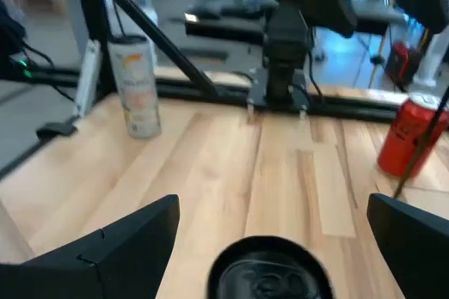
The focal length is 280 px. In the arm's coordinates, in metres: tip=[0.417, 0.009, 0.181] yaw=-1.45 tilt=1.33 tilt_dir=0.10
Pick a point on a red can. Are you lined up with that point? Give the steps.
Red can: at (418, 108)
Where the gripper would land if lowered straight down: (267, 262)
Offset right in the picture ≈ 0.217 m
Offset up in the picture ≈ 0.262 m
Picture right, in the arm's axes = (cos(yaw), sin(yaw)) = (cos(-1.45), sin(-1.45)) = (0.121, -0.993)
Picture up, in the arm's axes = (-sin(yaw), cos(yaw)) = (0.993, 0.121)
Move = offset right · picture right + offset up · picture up = 0.217 · (0.121, -0.993) + 0.262 · (0.993, 0.121) = (0.286, -0.184) m
Target = tip + move = (0.417, 0.009) + (0.286, -0.184) = (0.703, -0.175) m
Distance to move = √(0.286² + (-0.184)²) = 0.340 m
Lined up (within 0.02 m)? 0.340 ≥ 0.02, so no
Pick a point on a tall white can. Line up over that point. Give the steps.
Tall white can: at (129, 47)
Where the gripper would land if lowered straight down: (267, 262)
Offset right in the picture ≈ -0.178 m
Offset up in the picture ≈ 0.322 m
Picture right, in the arm's axes = (cos(yaw), sin(yaw)) = (cos(-1.45), sin(-1.45)) = (0.121, -0.993)
Picture up, in the arm's axes = (-sin(yaw), cos(yaw)) = (0.993, 0.121)
Move = offset right · picture right + offset up · picture up = -0.178 · (0.121, -0.993) + 0.322 · (0.993, 0.121) = (0.298, 0.216) m
Target = tip + move = (0.417, 0.009) + (0.298, 0.216) = (0.715, 0.225) m
Distance to move = √(0.298² + 0.216²) = 0.368 m
Lined up already (within 0.02 m)? 0.368 ≥ 0.02, so no
